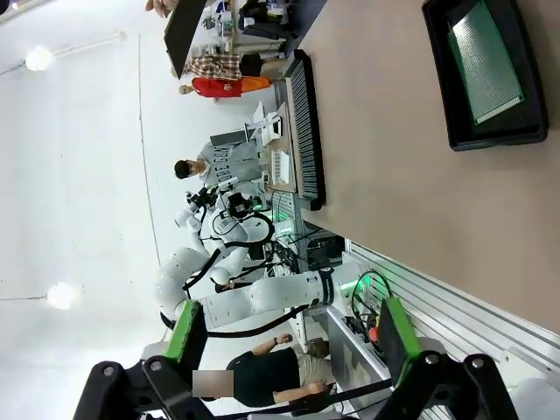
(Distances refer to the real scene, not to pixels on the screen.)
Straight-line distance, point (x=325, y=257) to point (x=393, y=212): 1.85 metres.
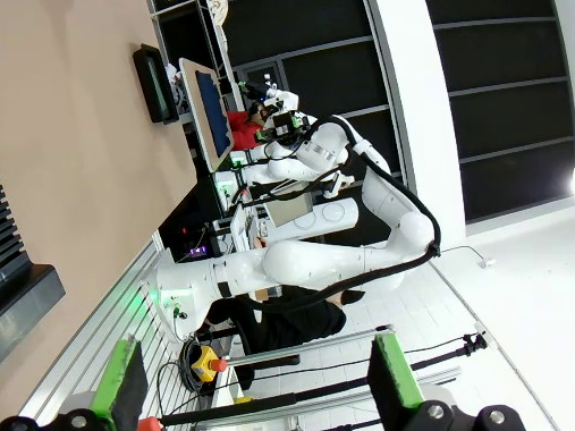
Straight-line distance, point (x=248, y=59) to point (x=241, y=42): 0.23 metres.
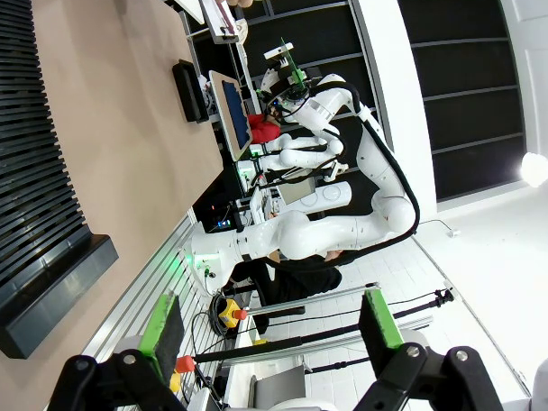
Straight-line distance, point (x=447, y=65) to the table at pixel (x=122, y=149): 5.36 metres.
